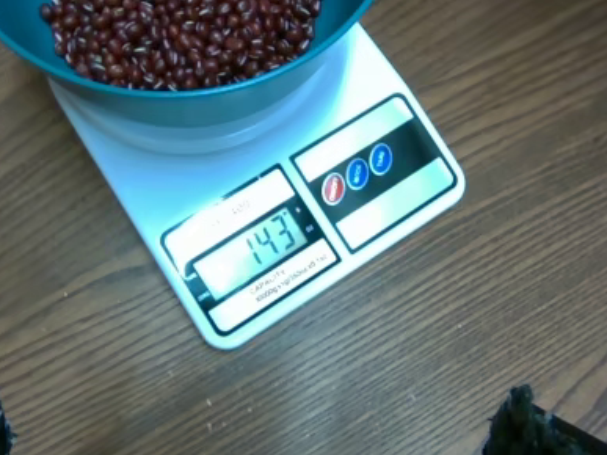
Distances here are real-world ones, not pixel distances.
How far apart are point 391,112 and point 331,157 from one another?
39mm

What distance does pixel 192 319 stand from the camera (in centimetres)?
24.3

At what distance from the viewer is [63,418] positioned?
22.4 centimetres

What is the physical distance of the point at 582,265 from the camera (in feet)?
0.900

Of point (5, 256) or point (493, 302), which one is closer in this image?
point (5, 256)

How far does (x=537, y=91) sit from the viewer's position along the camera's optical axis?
0.975ft

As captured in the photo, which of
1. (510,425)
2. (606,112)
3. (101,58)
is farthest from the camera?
(606,112)

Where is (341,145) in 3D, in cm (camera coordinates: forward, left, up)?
(25.2, -1.8, 4.0)

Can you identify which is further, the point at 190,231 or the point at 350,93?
the point at 350,93

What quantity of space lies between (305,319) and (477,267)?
0.093 metres

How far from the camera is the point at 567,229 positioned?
0.913 feet

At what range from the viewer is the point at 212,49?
0.713 ft

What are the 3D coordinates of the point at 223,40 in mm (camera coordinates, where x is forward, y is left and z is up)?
(220, 35, 81)

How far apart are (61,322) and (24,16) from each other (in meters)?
0.137

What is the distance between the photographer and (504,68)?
0.979 ft

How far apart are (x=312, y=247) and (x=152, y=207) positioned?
77 mm

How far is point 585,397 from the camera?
25.7 centimetres

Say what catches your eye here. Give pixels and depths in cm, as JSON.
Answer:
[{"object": "bowl", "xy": [209, 104], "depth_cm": 17.5}, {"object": "scale", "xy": [130, 179], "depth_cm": 23.6}]
